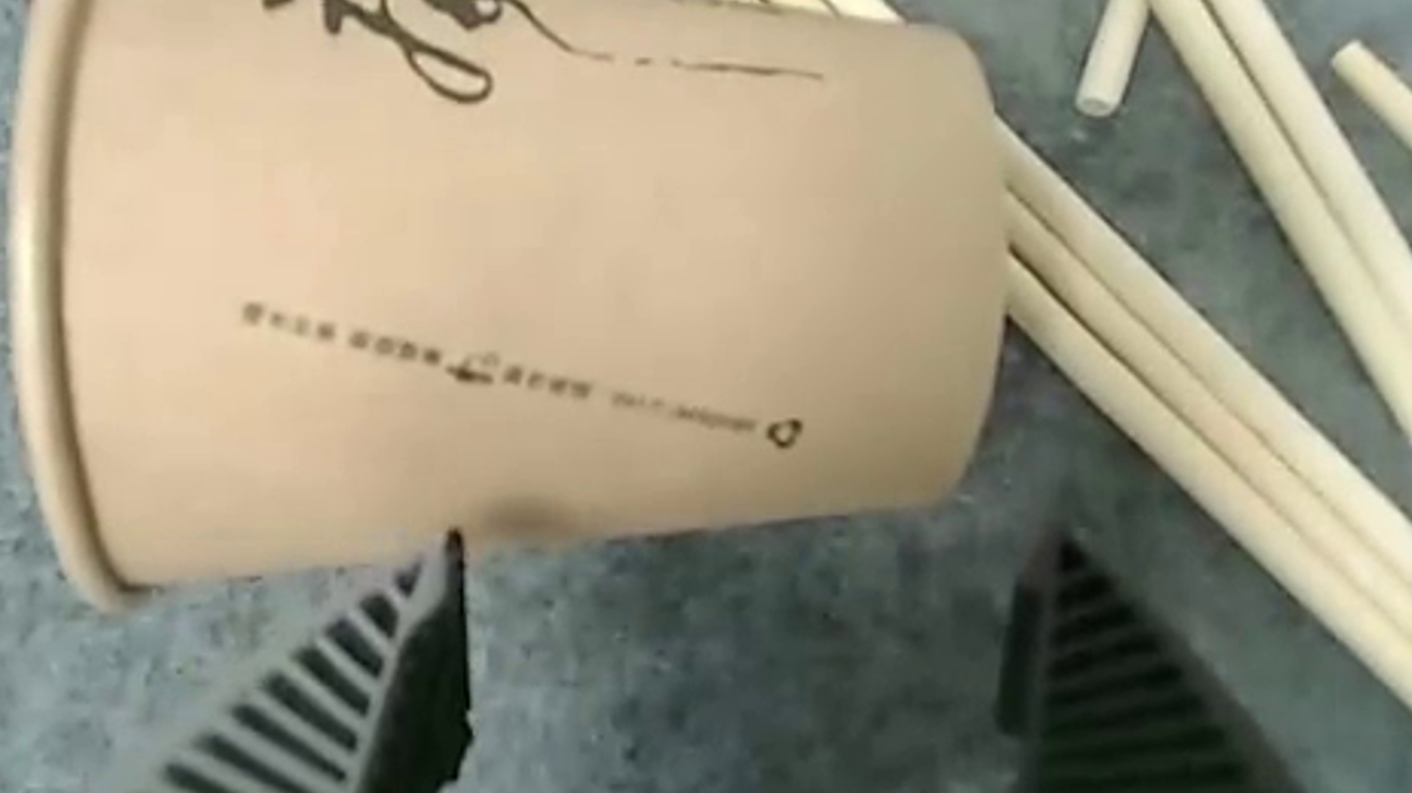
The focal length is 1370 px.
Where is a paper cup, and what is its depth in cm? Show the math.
Location: (410, 245)
Opposite edges: (13, 247), (1004, 247)
Span in the image = 1004 - 13 = 991 px
Actual span: about 8.9 cm
Distance from the camera = focal length * actual span / span in the image = 1370 * 8.9 / 991 = 12.3 cm
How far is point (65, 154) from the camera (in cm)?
11.4
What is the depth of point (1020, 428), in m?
0.175
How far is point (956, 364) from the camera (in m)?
0.132
